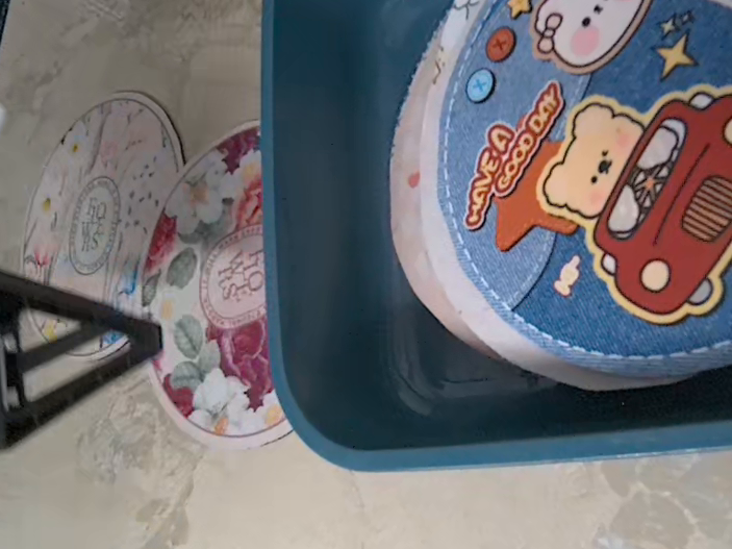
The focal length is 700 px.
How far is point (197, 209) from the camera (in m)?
0.444
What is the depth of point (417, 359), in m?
0.335
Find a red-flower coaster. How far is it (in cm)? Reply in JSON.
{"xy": [207, 263], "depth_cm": 43.1}
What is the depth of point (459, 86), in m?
0.312
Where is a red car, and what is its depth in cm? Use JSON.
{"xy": [707, 168], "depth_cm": 24.5}
